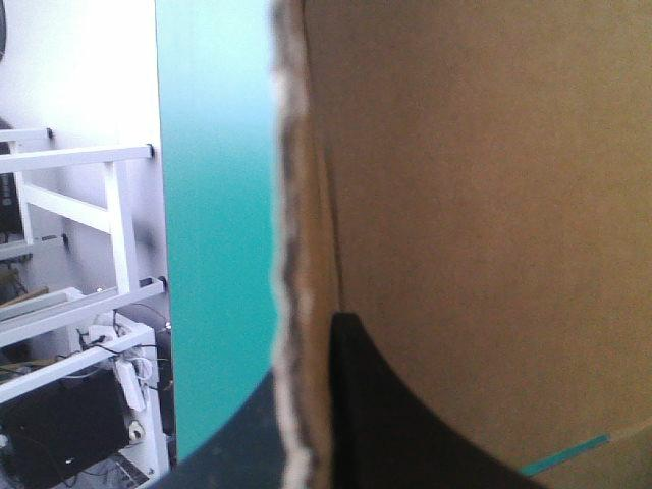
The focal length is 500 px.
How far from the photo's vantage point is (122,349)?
1.649 meters

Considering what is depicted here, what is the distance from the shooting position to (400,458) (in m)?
0.064

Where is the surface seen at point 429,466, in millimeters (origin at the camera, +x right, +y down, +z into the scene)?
(13, 30, 62)

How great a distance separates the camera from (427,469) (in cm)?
6.1

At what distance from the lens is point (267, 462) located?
0.207 feet

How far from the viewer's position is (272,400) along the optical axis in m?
0.081

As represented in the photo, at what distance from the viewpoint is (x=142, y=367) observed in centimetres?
168.3

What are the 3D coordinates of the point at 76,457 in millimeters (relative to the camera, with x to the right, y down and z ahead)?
(-787, 769, 1638)

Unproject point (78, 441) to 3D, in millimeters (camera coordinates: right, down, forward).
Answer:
(-784, 720, 1645)

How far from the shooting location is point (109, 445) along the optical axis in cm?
169.1

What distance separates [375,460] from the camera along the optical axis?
0.207 ft

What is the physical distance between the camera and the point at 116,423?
170.6 centimetres
